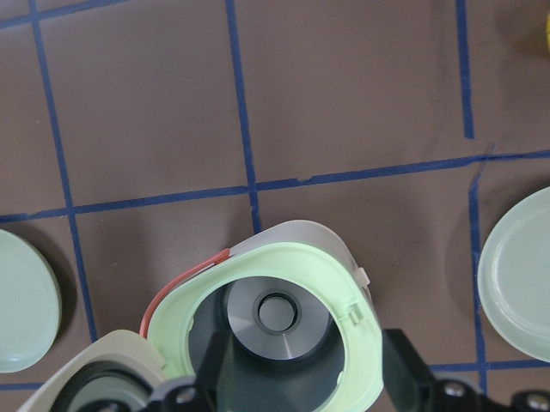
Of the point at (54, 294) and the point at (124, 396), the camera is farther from the point at (54, 294).
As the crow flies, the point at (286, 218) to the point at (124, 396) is 0.270 m.
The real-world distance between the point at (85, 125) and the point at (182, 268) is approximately 0.214 m.
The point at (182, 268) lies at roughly 0.501 m from the camera.
